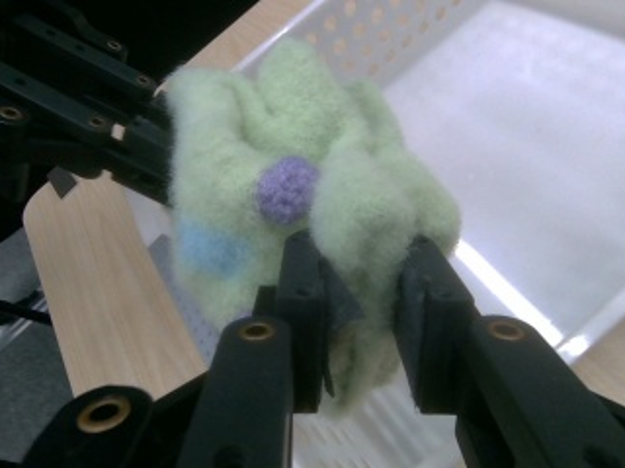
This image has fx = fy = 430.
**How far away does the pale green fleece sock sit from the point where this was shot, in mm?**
87 millimeters

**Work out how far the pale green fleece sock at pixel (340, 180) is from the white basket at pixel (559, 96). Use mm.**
221 millimeters

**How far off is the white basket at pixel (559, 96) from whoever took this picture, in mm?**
246 millimeters

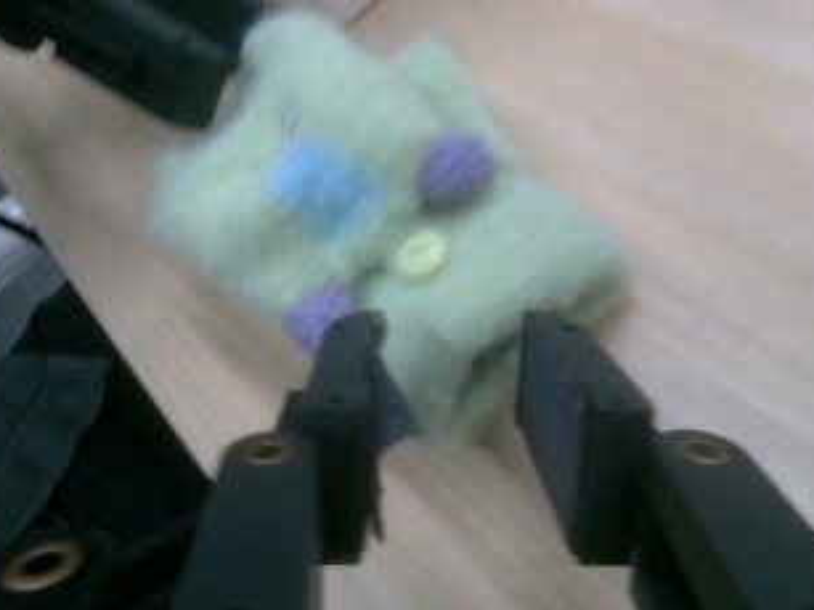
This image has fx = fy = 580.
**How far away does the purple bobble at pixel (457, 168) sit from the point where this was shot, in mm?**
124 millimeters

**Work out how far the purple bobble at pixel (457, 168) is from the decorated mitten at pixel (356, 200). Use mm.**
24 millimeters

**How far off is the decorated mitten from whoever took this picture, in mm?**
130 millimeters

